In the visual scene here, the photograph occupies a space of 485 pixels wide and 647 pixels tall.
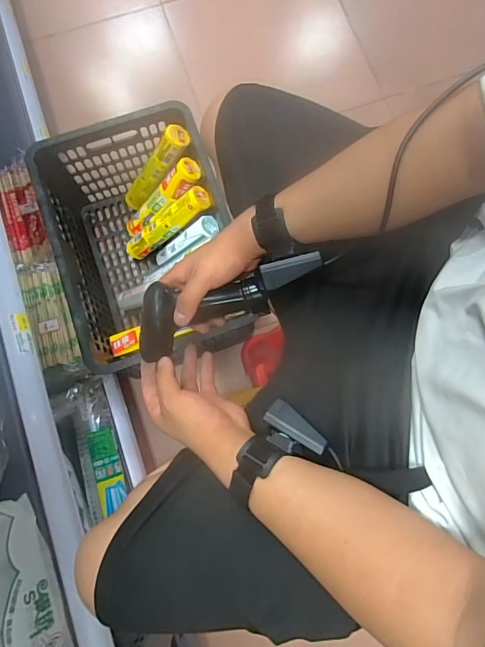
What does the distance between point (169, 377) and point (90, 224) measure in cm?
75.9

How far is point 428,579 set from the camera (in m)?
0.289

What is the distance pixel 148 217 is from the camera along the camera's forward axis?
0.986 metres

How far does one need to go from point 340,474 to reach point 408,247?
9.27 inches

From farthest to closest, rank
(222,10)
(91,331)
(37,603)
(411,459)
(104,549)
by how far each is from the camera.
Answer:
(222,10), (91,331), (37,603), (104,549), (411,459)

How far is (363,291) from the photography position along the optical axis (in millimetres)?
449

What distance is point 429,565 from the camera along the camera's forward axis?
0.972 feet

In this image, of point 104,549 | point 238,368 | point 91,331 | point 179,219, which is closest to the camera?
point 104,549

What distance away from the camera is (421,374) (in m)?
0.365

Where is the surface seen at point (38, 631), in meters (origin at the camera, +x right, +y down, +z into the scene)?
(-0.230, 0.346, 0.476)

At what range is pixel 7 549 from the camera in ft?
1.596

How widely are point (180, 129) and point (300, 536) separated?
81.5 cm

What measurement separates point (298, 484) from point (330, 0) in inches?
55.14

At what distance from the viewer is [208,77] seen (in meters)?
1.227

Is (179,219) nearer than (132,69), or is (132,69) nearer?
(179,219)

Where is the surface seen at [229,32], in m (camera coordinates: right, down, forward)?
(-0.036, -0.826, 1.199)

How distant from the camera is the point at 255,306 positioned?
1.637 feet

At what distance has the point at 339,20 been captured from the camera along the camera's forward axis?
3.977ft

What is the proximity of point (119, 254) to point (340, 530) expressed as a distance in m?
0.898

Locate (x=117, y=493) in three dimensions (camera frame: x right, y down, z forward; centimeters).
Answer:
(-23.4, 31.6, 78.9)

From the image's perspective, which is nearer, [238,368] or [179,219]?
[179,219]

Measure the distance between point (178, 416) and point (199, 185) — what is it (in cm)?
61.8

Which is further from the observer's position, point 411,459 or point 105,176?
point 105,176
